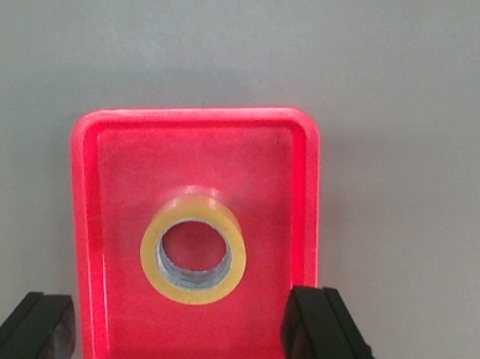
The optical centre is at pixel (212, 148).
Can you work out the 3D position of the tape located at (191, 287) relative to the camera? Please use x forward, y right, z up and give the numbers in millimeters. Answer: (518, -23, -151)
